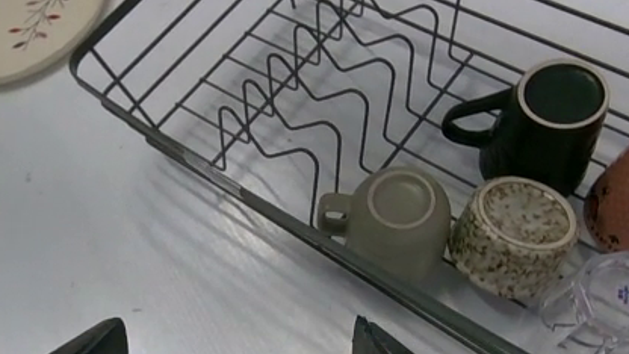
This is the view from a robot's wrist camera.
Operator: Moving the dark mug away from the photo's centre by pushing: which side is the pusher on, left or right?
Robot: Left
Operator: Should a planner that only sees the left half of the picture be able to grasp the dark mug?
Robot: No
